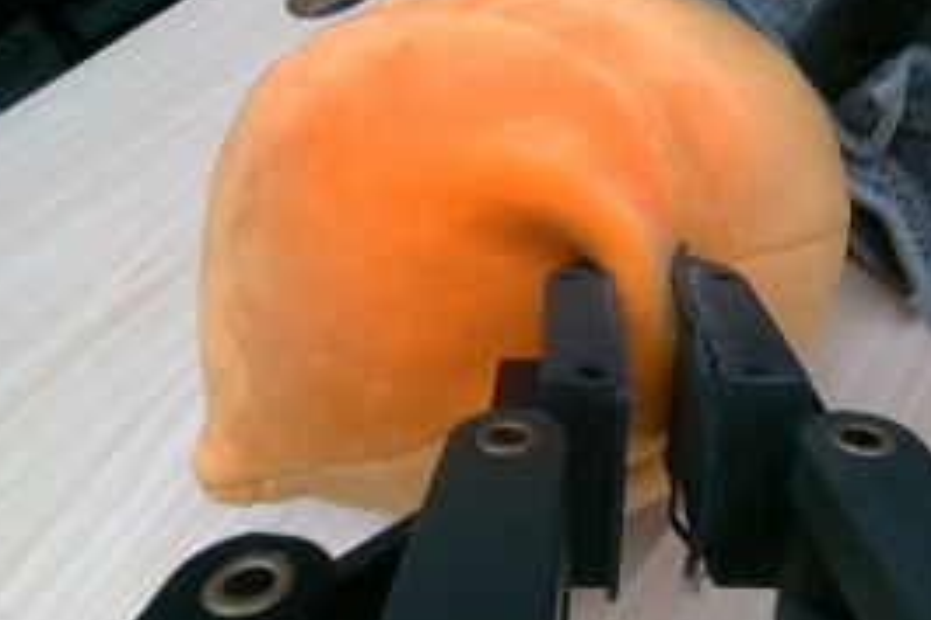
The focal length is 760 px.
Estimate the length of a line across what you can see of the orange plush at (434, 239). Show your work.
Real size: about 11.1 cm
Edges: (204, 239), (845, 239)
Size in the image = 845 - 204 = 641 px
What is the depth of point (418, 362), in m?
0.111
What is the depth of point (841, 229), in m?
0.138
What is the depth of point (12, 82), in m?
1.640
